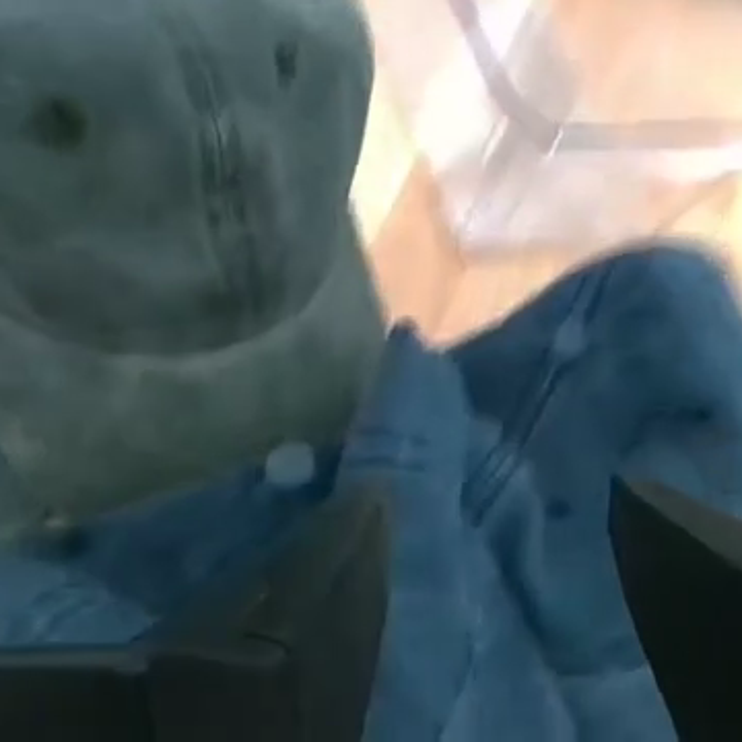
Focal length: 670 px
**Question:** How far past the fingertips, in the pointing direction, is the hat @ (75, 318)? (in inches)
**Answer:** Approx. 3.7 in.

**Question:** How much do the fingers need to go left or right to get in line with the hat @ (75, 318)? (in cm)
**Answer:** Just about 11.6 cm left.

